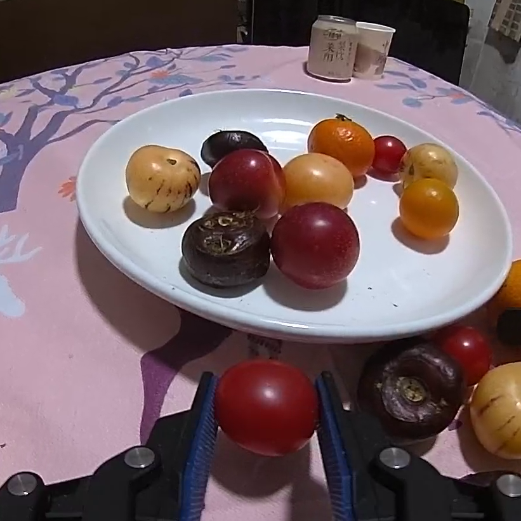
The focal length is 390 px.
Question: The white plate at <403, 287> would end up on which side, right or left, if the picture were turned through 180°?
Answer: left

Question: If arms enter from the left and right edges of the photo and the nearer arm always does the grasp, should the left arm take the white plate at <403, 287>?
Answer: no

